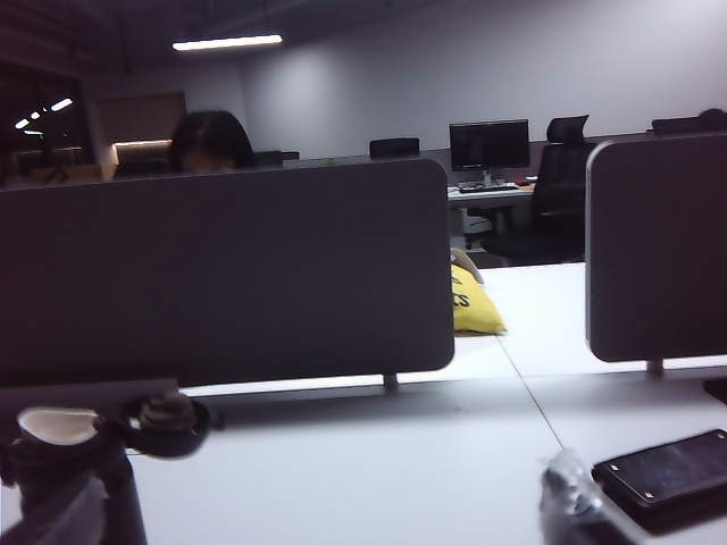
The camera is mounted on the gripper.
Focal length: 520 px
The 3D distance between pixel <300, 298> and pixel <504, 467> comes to 0.358 meters.
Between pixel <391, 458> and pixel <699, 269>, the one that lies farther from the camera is pixel <699, 269>.
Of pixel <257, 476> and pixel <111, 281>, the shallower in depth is pixel <257, 476>.
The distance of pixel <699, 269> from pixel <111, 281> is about 0.837 meters.
